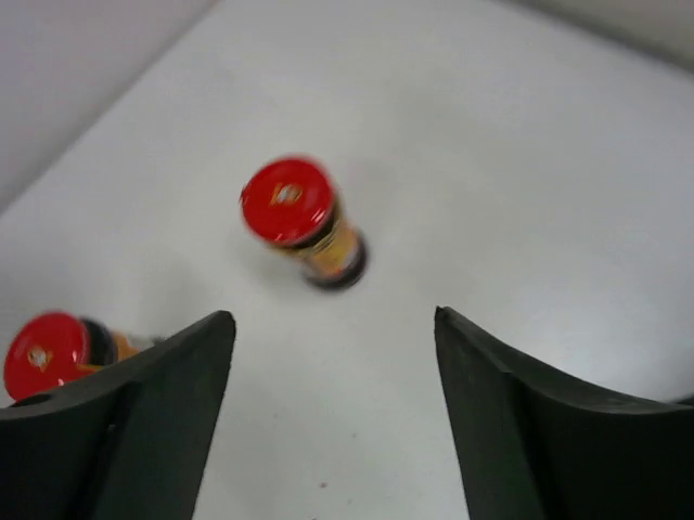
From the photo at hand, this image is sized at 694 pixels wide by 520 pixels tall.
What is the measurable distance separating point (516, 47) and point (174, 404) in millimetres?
480

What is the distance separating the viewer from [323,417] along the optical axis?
14.26 inches

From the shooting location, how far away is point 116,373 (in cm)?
9.1

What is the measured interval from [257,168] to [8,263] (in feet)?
1.094

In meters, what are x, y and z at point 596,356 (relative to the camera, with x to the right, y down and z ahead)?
(0.191, 0.072, 0.327)

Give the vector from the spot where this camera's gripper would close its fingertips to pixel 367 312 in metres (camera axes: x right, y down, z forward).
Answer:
(0.021, 0.025, 0.235)

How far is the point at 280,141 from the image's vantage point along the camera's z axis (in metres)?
0.474

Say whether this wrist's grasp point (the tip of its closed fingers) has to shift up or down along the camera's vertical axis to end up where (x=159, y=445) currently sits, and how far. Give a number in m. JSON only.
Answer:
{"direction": "down", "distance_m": 0.021}

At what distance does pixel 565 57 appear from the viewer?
0.423m

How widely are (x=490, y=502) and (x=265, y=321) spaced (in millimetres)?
331

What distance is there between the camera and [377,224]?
0.411 metres

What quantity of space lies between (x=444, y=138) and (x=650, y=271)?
21.4cm

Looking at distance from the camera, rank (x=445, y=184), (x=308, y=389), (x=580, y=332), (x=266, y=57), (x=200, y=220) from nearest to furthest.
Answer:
(x=580, y=332) → (x=308, y=389) → (x=445, y=184) → (x=200, y=220) → (x=266, y=57)

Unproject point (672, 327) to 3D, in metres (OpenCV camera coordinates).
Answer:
(0.246, 0.049, 0.322)

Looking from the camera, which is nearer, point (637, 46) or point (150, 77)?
point (637, 46)

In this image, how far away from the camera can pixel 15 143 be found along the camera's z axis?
54.2 cm

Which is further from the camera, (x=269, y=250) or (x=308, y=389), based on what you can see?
(x=269, y=250)

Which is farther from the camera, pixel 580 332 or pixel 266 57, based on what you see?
pixel 266 57

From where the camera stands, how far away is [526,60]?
0.433m

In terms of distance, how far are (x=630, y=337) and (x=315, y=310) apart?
0.258 meters

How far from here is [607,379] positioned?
1.051 ft

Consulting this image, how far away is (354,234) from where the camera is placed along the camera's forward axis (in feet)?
1.140

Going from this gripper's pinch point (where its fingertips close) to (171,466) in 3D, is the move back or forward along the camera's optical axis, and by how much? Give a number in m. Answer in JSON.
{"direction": "back", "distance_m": 0.051}

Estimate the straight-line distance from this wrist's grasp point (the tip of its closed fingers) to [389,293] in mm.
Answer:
239

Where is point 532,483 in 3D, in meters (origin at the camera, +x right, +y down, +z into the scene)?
(0.031, 0.037, 0.072)

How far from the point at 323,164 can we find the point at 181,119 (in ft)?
0.682

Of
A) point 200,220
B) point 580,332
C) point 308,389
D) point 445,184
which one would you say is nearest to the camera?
point 580,332
